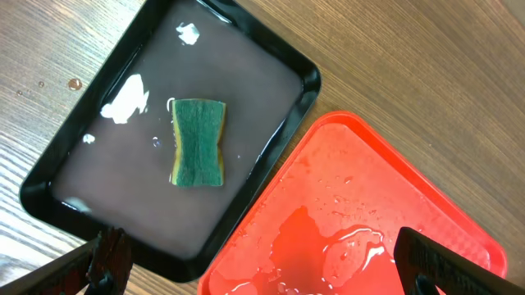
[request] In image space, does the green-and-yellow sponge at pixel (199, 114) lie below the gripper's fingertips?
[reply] No
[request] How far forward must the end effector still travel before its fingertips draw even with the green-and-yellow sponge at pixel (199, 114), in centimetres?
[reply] 18.7
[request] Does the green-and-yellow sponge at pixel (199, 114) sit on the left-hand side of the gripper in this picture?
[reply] Yes
